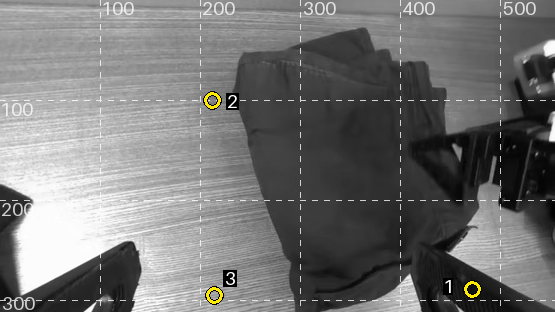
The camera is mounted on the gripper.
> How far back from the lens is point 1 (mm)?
67 millimetres.
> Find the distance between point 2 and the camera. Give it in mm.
345 millimetres.
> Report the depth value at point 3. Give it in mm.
289 millimetres.
